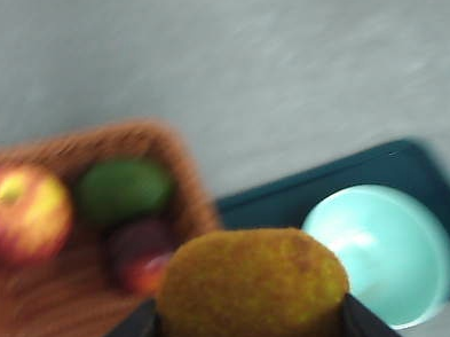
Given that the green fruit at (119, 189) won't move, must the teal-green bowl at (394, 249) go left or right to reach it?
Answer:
left
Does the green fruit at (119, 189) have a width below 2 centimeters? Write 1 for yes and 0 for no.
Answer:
0
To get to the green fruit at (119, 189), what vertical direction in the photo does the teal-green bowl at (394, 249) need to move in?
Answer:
up
